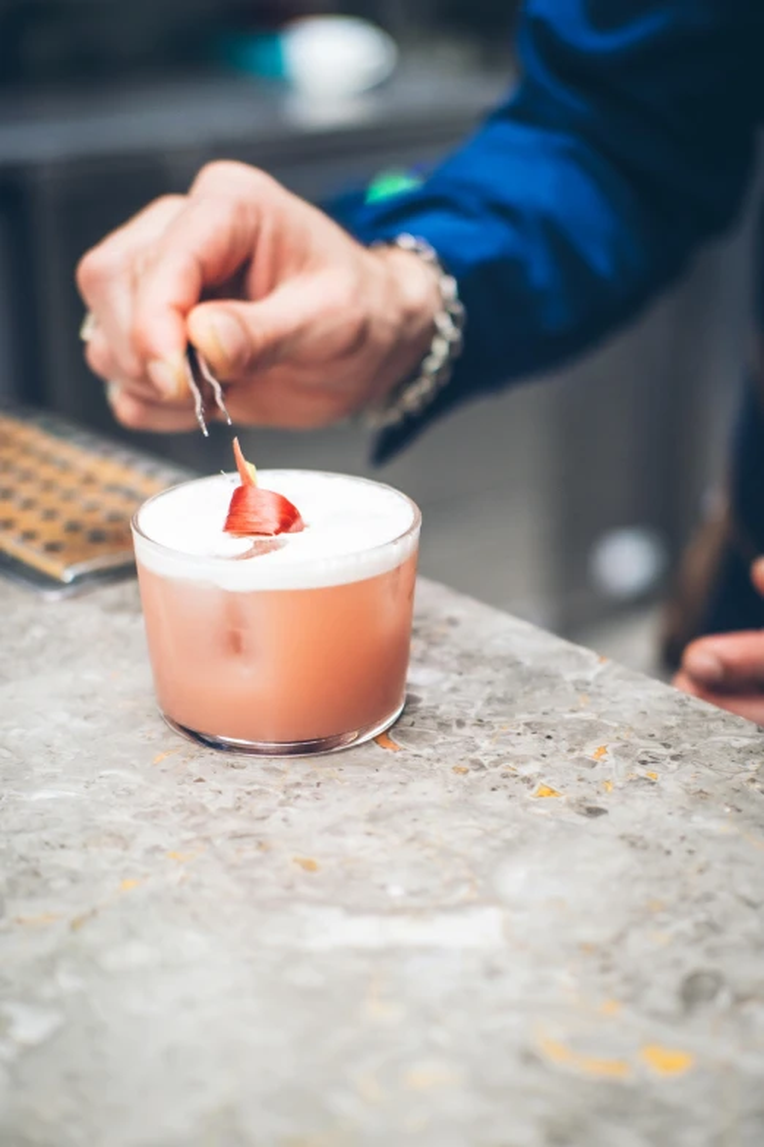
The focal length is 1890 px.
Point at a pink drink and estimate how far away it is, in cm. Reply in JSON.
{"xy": [281, 614], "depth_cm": 49.3}
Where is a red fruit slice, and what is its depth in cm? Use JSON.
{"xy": [258, 507], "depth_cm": 50.2}
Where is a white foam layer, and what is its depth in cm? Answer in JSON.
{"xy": [299, 558], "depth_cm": 49.0}
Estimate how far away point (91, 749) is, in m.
0.512
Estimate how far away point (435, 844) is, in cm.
46.6
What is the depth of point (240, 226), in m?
0.637
